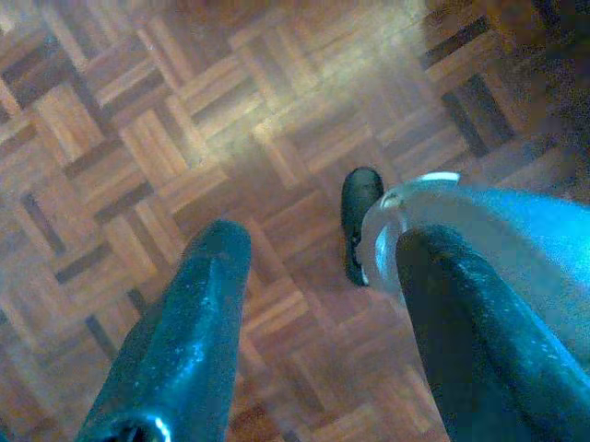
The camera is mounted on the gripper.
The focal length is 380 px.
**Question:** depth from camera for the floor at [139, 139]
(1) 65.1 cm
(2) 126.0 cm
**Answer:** 1

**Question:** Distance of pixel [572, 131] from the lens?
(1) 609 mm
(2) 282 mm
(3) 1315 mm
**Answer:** 1

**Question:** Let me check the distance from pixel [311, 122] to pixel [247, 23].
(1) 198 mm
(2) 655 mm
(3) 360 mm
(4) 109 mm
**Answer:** 1

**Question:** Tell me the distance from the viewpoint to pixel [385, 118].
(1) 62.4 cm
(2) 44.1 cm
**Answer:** 1

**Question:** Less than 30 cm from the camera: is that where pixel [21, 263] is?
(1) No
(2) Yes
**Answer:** 1

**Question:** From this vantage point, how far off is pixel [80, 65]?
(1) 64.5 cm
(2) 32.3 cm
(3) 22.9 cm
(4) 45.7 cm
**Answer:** 1

